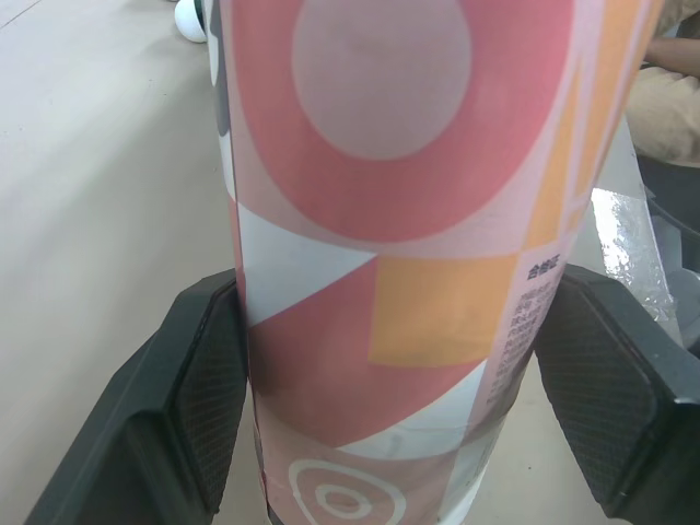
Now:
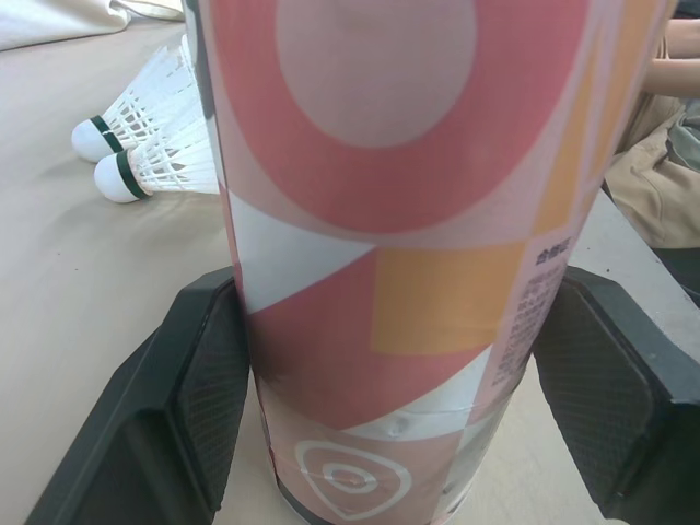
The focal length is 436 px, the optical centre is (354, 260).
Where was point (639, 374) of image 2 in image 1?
on the gripper
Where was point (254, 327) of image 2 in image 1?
on the gripper
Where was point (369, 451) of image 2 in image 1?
moved
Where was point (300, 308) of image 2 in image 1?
moved
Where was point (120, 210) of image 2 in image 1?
[198, 50]
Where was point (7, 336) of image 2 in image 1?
[123, 140]
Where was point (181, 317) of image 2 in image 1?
on the gripper
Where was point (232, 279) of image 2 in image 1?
on the gripper
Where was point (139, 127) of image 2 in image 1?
out of view
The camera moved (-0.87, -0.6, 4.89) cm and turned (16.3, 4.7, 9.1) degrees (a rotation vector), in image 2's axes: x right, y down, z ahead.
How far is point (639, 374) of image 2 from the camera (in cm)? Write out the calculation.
Match in image 1: it moves with the camera, so can't triangulate
Depth by eye ≈ 5.8 cm
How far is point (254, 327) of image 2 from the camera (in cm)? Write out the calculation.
Match in image 1: it moves with the camera, so can't triangulate
Depth by eye ≈ 7.4 cm
